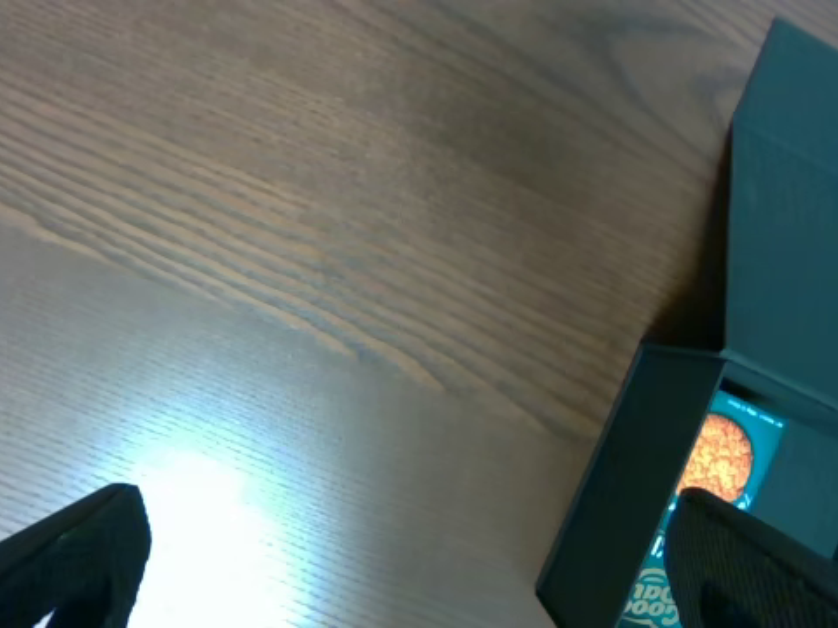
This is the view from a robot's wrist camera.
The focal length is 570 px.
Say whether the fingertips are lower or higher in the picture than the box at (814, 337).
lower
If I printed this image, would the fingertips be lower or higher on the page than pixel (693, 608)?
higher
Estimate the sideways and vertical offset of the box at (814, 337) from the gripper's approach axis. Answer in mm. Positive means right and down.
[236, 80]
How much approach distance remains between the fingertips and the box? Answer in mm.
212
